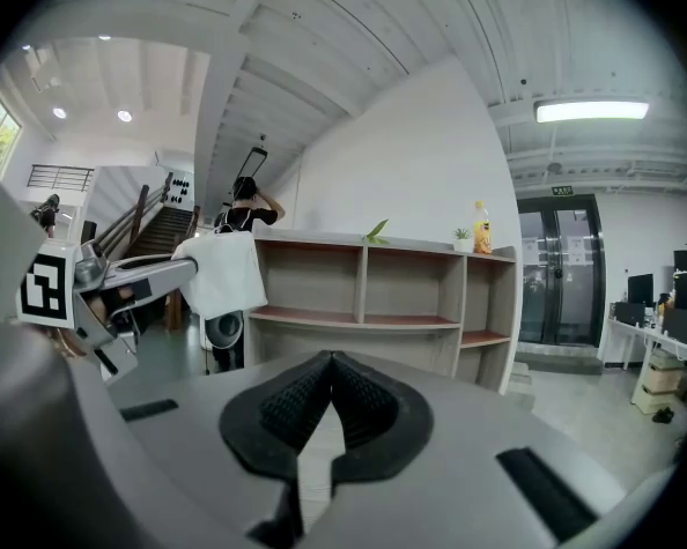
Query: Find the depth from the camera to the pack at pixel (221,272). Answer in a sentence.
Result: The pack at pixel (221,272) appears at a camera distance of 18.1 centimeters.
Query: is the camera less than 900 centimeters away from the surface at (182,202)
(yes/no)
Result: Yes.
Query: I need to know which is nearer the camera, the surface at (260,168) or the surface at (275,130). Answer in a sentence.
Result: Of the surface at (260,168) and the surface at (275,130), nearest the camera position is the surface at (275,130).
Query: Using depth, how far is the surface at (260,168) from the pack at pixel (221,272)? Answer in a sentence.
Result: The surface at (260,168) and the pack at pixel (221,272) are 294.5 centimeters apart.
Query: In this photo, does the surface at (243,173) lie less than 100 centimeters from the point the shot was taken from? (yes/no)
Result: No.
